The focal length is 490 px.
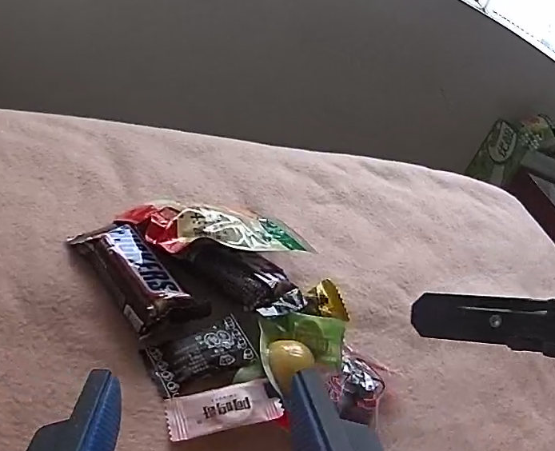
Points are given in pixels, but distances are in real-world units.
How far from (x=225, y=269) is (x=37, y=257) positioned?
95mm

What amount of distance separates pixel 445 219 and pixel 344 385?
0.266 metres

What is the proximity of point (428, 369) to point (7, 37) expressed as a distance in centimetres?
70.4

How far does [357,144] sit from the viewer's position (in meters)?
0.942

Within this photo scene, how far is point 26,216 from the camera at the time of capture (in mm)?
242

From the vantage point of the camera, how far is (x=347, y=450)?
0.282 ft

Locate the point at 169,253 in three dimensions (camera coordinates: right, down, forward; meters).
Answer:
(-0.052, 0.013, 0.233)

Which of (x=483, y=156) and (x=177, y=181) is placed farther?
(x=483, y=156)

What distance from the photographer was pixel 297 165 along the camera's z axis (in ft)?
1.298

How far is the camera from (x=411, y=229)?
1.293 ft

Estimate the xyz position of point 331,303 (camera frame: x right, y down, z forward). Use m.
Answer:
(0.031, 0.044, 0.277)

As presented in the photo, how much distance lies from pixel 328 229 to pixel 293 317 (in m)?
0.122

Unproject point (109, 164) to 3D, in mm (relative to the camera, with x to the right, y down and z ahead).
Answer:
(-109, -41, 307)

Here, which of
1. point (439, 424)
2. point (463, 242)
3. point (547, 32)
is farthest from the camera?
point (547, 32)

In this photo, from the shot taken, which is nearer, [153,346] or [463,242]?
[153,346]

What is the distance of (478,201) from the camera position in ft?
1.663

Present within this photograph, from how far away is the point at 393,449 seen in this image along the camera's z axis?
227 millimetres

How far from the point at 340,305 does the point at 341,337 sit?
4.9 centimetres

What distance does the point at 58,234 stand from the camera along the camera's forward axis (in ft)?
0.796

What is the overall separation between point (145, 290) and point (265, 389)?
2.75 inches

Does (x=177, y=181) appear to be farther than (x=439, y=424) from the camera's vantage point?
Yes

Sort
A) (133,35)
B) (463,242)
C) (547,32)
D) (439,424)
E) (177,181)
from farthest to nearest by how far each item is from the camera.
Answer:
(547,32)
(133,35)
(463,242)
(177,181)
(439,424)

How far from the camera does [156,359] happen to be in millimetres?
214
